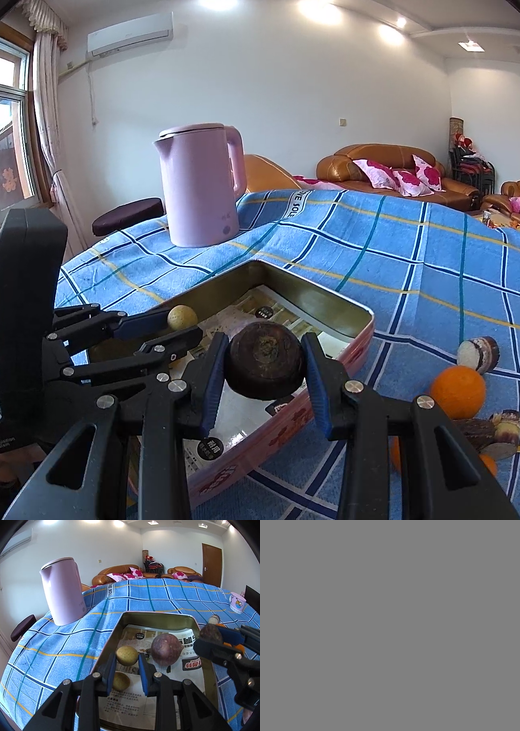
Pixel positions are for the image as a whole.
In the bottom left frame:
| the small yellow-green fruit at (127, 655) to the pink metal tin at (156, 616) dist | 11.8 centimetres |
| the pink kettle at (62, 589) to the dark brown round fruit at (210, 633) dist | 33.8 centimetres |
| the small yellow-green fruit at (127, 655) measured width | 2.6 centimetres |
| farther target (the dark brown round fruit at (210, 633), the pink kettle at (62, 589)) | the pink kettle |
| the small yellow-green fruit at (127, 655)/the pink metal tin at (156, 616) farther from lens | the pink metal tin |
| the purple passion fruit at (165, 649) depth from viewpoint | 12.3 centimetres |
